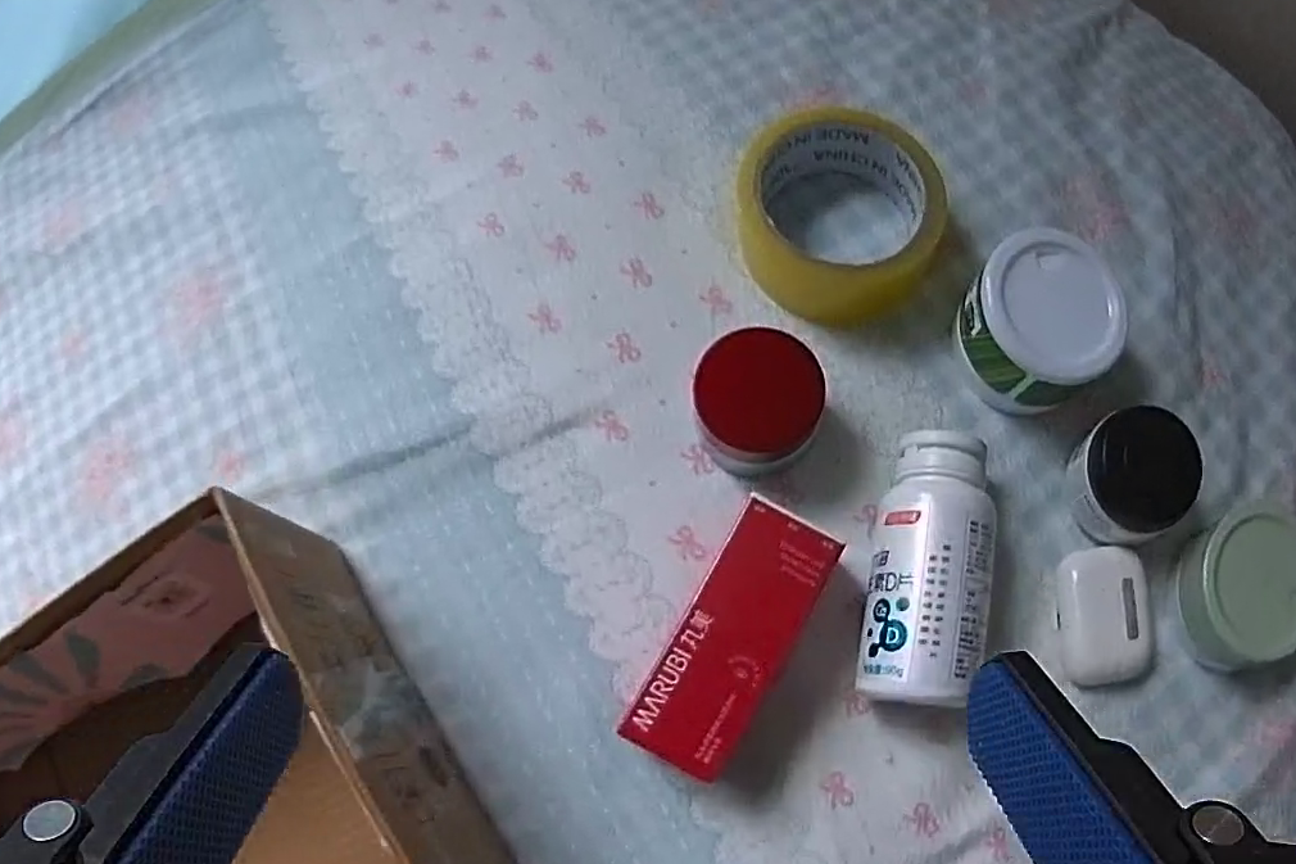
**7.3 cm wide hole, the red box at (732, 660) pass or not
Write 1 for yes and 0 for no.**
1

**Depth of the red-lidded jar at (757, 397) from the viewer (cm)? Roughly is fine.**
About 30 cm

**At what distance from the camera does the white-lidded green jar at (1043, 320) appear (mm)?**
About 286 mm

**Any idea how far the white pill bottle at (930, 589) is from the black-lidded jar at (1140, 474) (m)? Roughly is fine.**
About 0.10 m

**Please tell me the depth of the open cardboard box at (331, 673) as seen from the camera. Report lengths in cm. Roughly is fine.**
About 24 cm

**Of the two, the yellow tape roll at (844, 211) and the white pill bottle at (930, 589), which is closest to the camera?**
The white pill bottle

